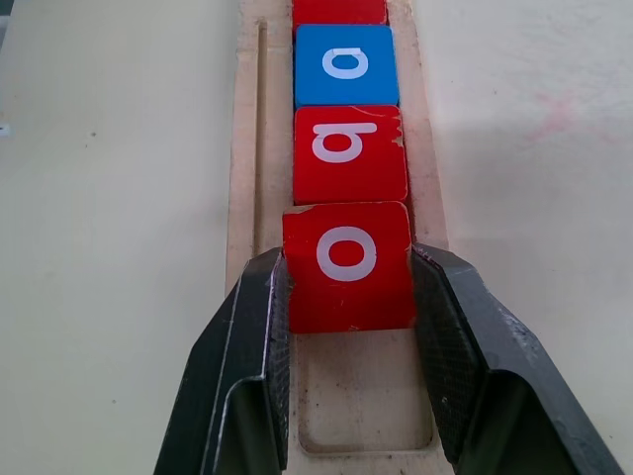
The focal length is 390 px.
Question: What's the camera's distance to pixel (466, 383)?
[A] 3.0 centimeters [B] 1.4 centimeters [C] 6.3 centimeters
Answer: C

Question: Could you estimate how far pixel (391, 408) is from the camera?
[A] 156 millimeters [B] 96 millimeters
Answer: B

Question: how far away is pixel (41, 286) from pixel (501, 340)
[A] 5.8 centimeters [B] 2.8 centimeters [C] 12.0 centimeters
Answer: C

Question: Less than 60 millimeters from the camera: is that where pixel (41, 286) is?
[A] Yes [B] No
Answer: B

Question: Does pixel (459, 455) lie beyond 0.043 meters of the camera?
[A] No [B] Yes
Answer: B

